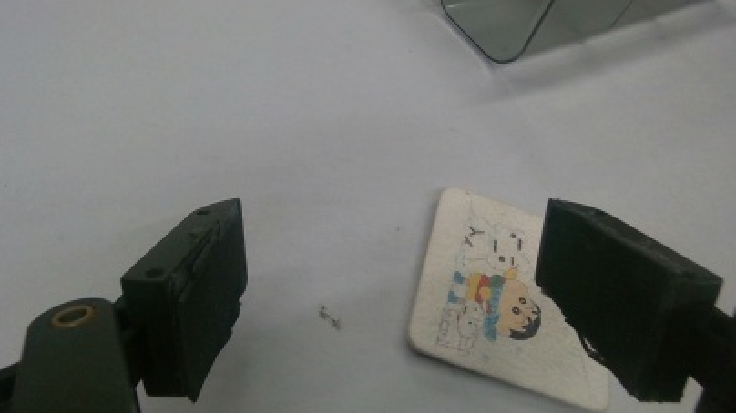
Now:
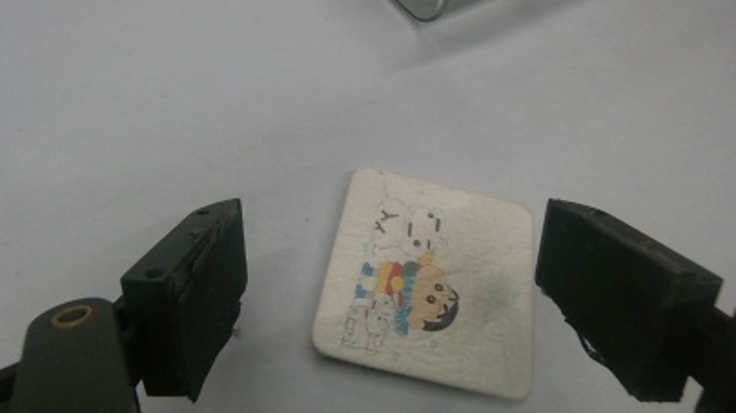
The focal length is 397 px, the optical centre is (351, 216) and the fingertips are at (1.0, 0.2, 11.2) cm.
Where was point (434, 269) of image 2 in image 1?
[518, 284]
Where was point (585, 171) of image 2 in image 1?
[649, 211]
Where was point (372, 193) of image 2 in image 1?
[460, 210]
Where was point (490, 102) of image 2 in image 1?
[559, 140]
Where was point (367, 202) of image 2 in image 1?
[456, 218]
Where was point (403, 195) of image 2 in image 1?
[488, 215]
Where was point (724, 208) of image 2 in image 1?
out of view
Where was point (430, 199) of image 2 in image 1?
[512, 221]
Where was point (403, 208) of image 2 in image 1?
[488, 226]
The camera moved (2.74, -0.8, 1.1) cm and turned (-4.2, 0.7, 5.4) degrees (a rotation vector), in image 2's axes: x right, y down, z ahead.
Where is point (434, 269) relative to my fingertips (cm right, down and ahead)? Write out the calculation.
Same point in image 1: (518, 284)
Lens distortion: small
Without the rotation = (518, 284) rotated by (4.2, -0.7, -5.4) degrees = (515, 239)
Shift in x = 515 - 434 = 81 px
Pixels from centre = 515 - 351 = 164 px
Depth = (focal length * move right - pixels from centre * move ahead) / shift = (397 * 2.74 - 164 * 1.1) / 81 = (1087.78 - 180.4) / 81 = 907.38 / 81 = 11.2 cm
Right of the camera = (x - centre x) * depth / focal length = (434 - 351) * 11.2 / 397 = 2.3 cm
Down from the camera = (y - centre y) * depth / focal length = (269 - 216) * 11.2 / 397 = 1.5 cm
Offset = (right, down, depth) - fingertips = (2.3, 1.5, 11.2) - (1.0, 0.2, 11.2) = (1.3, 1.3, 0.0) cm
Between the fingers? maybe
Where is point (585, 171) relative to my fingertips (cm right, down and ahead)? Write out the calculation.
Same point in image 1: (649, 211)
Lens distortion: small
Without the rotation = (649, 211) rotated by (4.2, -0.7, -5.4) degrees = (640, 154)
Shift in x = 640 - 585 = 55 px
Pixels from centre = 640 - 351 = 289 px
Depth = (focal length * move right - pixels from centre * move ahead) / shift = (397 * 2.74 - 289 * 1.1) / 55 = (1087.78 - 317.9) / 55 = 769.88 / 55 = 14.0 cm
Right of the camera = (x - centre x) * depth / focal length = (585 - 351) * 14.0 / 397 = 8.3 cm
Down from the camera = (y - centre y) * depth / focal length = (171 - 216) * 14.0 / 397 = -1.6 cm
Offset = (right, down, depth) - fingertips = (8.3, -1.6, 14.0) - (1.0, 0.2, 11.2) = (7.3, -1.8, 2.8) cm
Between the fingers? no
